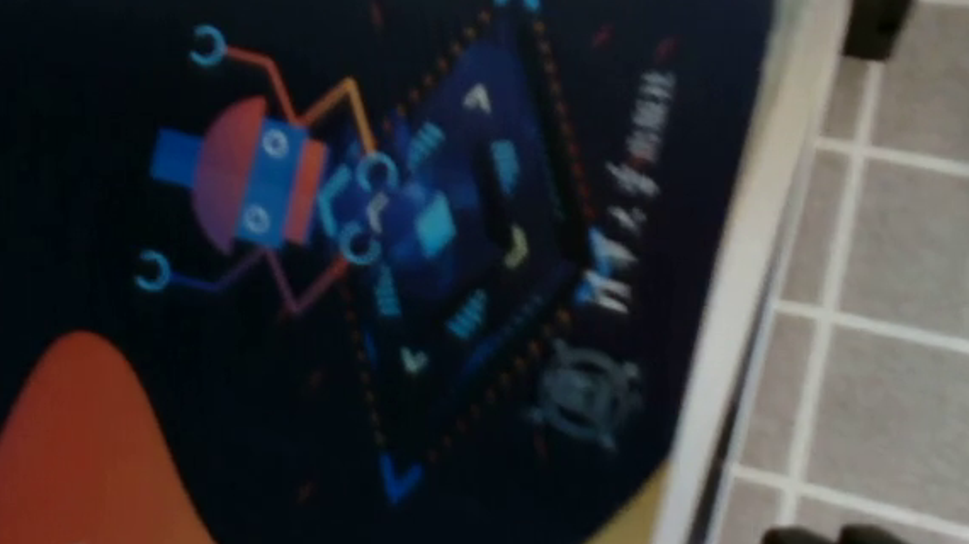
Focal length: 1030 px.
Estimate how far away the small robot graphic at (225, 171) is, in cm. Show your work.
Real size ~ 3.0 cm
Edge pixels: (154, 152), (326, 200)
Size in the image = sqrt((326 - 154)**2 + (200 - 152)**2) = 179 px
Depth = focal length * real size / size in the image = 1030 * 3.0 / 179 = 17.3 cm
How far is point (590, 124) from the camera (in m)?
0.16
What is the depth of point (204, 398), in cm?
16.5
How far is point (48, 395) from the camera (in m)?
0.17
